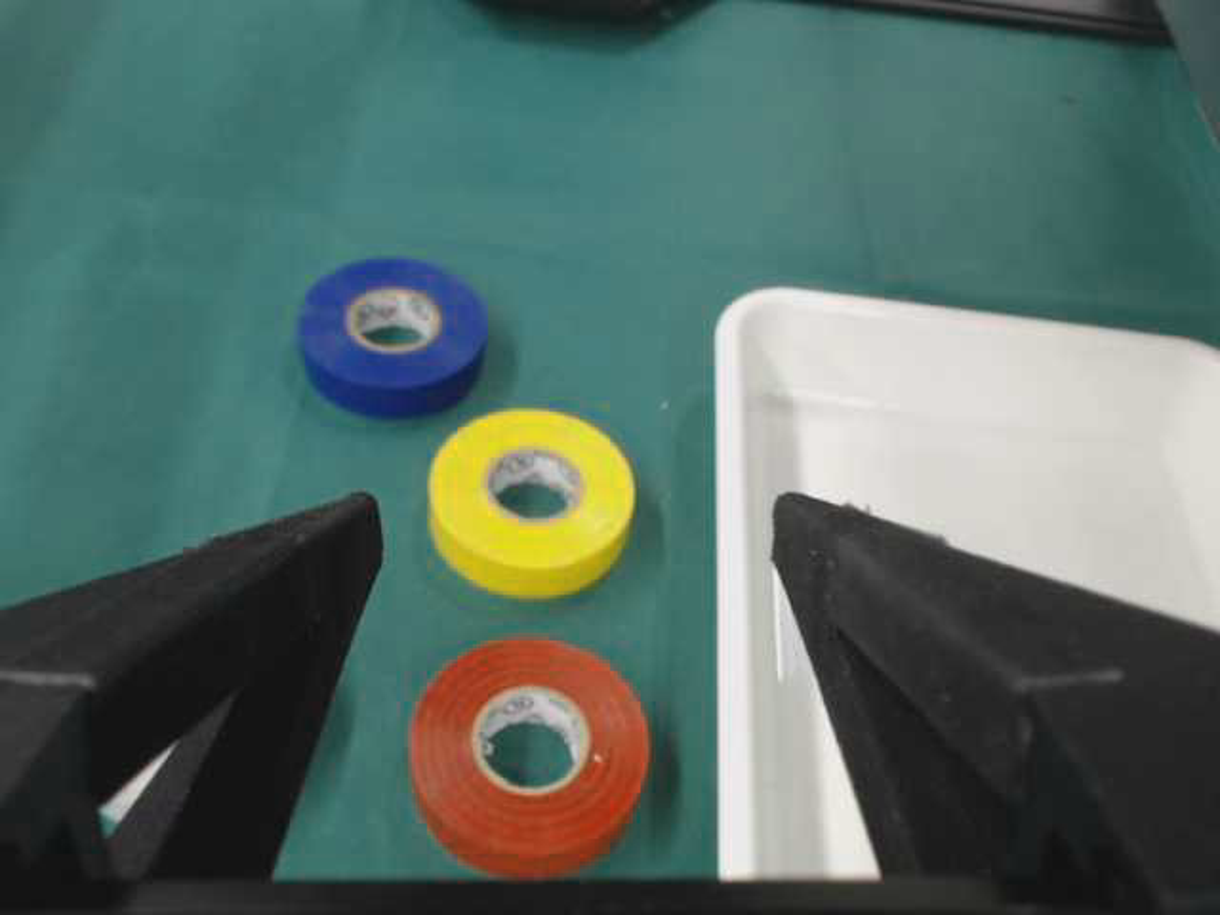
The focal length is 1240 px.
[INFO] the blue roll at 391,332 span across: 73 millimeters
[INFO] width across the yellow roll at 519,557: 73 millimeters
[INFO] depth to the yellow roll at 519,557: 427 millimeters
